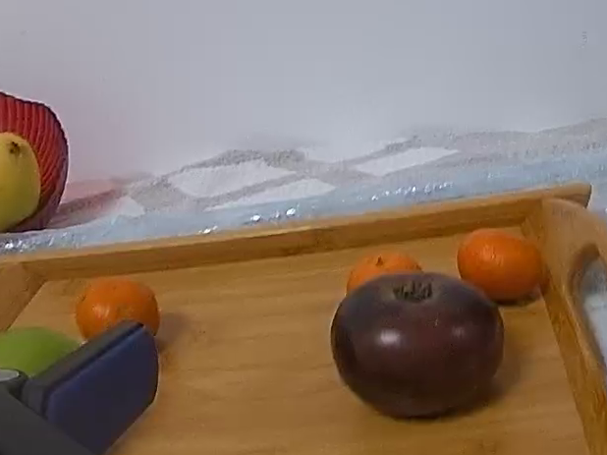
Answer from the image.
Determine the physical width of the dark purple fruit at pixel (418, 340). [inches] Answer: 2.5 inches
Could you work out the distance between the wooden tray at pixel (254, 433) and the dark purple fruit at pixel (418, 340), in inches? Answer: 3.2 inches
